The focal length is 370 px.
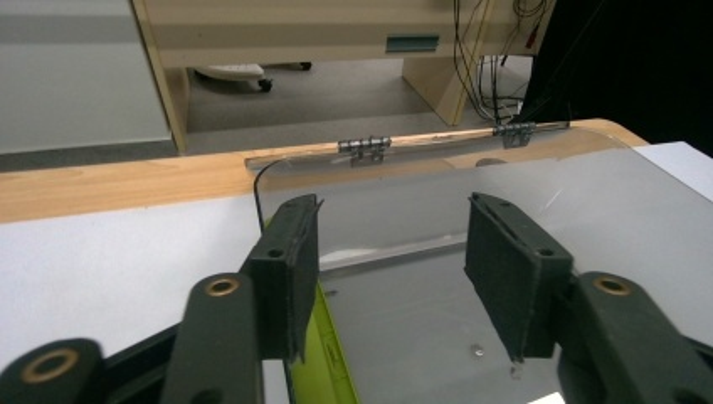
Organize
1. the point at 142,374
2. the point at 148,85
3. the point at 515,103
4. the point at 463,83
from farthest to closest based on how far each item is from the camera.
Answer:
the point at 515,103 → the point at 463,83 → the point at 148,85 → the point at 142,374

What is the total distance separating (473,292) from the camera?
25.6 cm

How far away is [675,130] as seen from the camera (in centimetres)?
114.9

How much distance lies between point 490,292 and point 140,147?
1.521m

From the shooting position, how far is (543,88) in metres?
1.310

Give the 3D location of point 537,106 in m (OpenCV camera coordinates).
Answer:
(0.648, -0.343, 1.310)

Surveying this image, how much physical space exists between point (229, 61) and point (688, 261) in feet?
4.370

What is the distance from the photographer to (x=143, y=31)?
110.1 cm

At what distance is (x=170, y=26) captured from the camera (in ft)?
3.679

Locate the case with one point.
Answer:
[325,354]

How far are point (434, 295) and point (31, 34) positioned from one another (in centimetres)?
134.2

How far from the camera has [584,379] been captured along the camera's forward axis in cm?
6.3

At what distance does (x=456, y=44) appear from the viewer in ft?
4.668

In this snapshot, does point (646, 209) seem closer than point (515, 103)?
Yes

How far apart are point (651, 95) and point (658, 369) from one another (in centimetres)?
152.7

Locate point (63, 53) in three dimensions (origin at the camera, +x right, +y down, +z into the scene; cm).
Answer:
(-86.6, -43.7, 106.4)

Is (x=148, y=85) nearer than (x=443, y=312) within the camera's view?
No

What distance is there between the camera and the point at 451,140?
22.3cm
